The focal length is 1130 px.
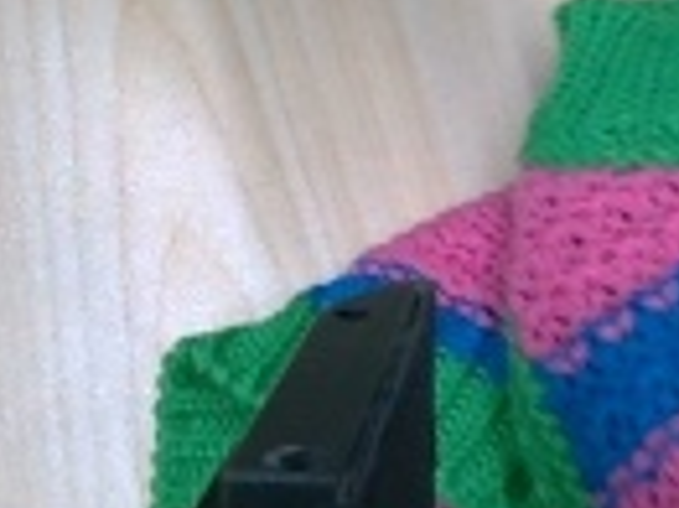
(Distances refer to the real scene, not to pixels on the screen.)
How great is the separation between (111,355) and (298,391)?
85mm

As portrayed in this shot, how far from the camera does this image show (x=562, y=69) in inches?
5.44

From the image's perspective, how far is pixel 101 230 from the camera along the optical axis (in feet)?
0.552

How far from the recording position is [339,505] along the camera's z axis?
0.069 m

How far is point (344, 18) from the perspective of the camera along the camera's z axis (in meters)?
0.171

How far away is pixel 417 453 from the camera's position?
89 millimetres

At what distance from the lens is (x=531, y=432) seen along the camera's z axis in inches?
4.70

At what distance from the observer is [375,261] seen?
153mm

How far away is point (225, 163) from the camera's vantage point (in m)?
0.167

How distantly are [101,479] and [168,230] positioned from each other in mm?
35

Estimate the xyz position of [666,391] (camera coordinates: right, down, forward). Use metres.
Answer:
(0.033, 0.014, 0.109)

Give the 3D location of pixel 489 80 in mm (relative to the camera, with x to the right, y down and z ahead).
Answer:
(22, -25, 162)

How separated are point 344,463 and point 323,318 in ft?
0.079

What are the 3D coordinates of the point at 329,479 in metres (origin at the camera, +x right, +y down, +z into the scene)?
(0.000, 0.014, 0.069)

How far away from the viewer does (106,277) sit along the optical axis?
16.6 cm
